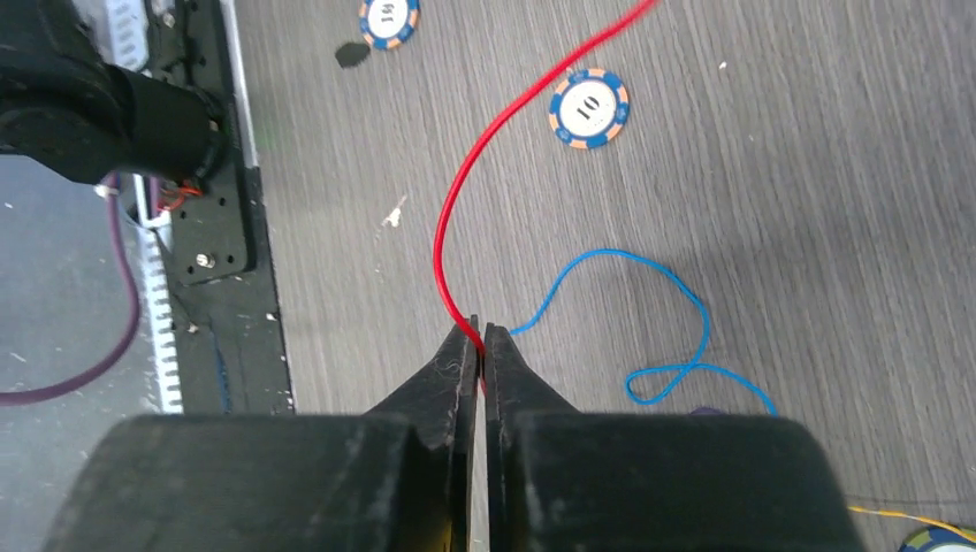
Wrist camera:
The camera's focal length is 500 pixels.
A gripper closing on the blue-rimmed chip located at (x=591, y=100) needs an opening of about 4 cm.
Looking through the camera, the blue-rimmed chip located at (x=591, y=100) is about 25 cm away.
